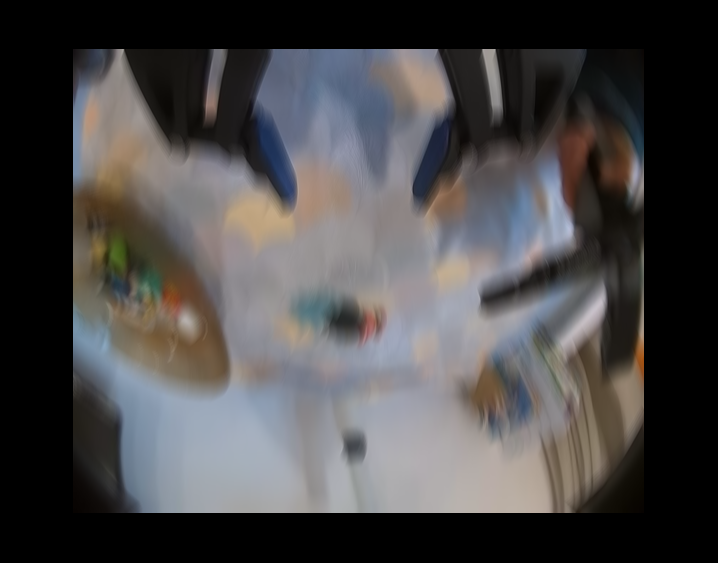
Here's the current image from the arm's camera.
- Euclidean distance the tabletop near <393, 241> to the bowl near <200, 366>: 25.4 centimetres
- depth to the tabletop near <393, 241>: 18.3 centimetres
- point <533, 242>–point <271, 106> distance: 30.6 centimetres
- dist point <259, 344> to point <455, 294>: 25.0 centimetres
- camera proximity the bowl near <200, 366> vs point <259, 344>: the bowl near <200, 366>
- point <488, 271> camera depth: 23.0 centimetres
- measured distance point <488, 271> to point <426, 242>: 10.7 centimetres
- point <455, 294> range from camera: 24.3 centimetres
